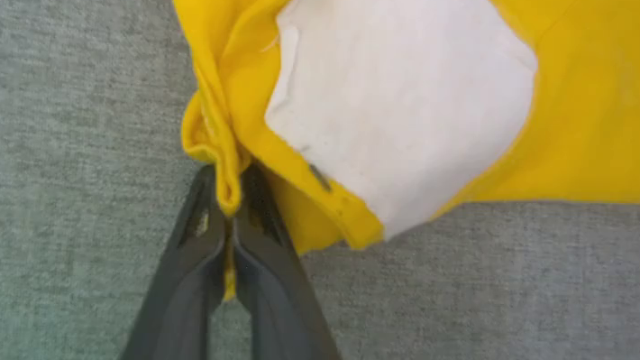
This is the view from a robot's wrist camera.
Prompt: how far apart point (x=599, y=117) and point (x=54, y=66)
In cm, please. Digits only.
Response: 13.1

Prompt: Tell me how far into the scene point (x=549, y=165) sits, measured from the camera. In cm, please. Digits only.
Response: 11.8

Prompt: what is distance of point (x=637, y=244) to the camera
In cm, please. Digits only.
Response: 13.0

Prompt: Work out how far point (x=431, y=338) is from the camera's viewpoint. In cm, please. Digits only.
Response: 11.2

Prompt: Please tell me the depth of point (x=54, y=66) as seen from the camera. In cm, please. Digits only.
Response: 8.1

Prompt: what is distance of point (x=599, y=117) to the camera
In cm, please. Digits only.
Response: 12.2

